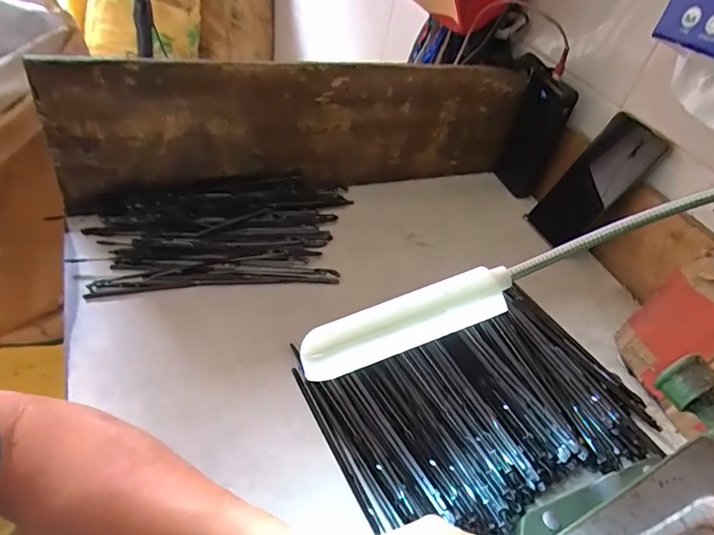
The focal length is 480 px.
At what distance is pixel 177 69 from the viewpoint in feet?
1.480

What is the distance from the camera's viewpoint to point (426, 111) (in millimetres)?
597

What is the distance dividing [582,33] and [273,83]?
0.408 metres

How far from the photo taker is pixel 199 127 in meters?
0.508

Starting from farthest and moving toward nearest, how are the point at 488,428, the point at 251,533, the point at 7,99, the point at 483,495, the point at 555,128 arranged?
the point at 555,128, the point at 7,99, the point at 488,428, the point at 483,495, the point at 251,533

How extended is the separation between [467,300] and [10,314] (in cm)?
69.8

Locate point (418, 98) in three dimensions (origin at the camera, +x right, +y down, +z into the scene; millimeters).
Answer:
(74, -204, 577)

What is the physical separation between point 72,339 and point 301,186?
1.003ft

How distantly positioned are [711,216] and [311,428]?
0.450 metres

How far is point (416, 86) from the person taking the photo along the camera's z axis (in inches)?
22.15

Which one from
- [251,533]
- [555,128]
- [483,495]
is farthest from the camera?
[555,128]

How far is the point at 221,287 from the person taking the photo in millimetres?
467

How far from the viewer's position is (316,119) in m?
0.546

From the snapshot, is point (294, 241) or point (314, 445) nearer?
point (314, 445)

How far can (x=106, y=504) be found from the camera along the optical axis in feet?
0.825

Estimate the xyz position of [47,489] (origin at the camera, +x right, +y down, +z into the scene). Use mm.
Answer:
(-160, 115, 248)

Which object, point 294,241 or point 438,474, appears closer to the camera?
point 438,474

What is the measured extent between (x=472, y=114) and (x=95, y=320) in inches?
19.98

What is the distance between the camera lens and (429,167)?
66.2 cm

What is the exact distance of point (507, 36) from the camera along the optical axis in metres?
0.670

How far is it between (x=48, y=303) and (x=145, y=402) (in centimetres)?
43.5

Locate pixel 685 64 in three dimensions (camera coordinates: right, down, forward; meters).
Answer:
(0.292, -0.180, 0.425)

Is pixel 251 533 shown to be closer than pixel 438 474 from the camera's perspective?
Yes
